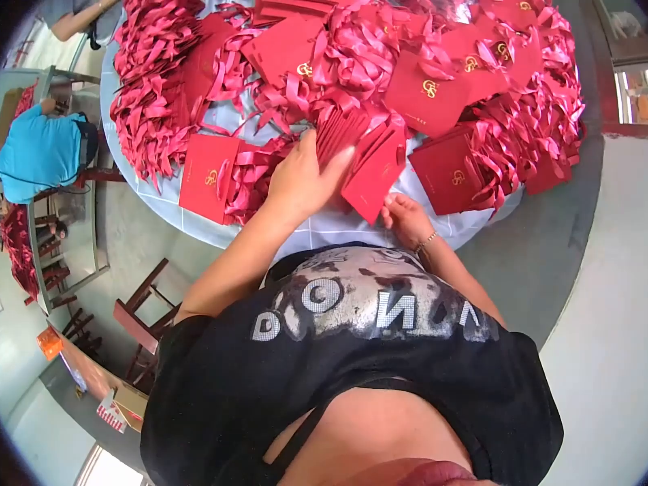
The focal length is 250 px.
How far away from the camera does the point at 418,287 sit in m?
0.191

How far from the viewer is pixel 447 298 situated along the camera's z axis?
0.182 metres

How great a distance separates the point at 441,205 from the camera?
462 millimetres

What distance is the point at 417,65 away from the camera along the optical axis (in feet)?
1.082

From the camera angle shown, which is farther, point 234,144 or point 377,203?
point 377,203

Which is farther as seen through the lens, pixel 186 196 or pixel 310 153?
pixel 186 196

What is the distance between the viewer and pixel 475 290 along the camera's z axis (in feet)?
1.180

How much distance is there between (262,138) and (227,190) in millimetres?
165

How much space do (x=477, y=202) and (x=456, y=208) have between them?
56 millimetres

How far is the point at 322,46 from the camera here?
13.70 inches

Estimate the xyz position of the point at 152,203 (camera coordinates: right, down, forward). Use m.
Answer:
(-0.430, -0.098, 0.508)

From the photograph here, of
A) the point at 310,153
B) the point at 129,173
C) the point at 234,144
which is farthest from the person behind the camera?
the point at 129,173

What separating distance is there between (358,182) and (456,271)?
225 millimetres

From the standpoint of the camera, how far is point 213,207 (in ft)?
1.253

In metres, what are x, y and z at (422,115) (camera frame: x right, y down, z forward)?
(0.179, -0.239, 0.394)

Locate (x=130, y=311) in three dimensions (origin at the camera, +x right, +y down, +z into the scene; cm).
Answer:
(-100.7, 34.6, 95.9)

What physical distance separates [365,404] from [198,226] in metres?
0.512

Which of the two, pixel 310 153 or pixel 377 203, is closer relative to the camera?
pixel 310 153

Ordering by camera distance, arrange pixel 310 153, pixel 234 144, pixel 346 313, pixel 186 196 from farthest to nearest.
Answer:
pixel 186 196 → pixel 234 144 → pixel 310 153 → pixel 346 313

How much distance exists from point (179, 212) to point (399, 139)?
19.32 inches

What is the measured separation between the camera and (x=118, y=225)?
4.523 feet

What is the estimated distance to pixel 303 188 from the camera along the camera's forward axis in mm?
300

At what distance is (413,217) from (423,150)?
144mm
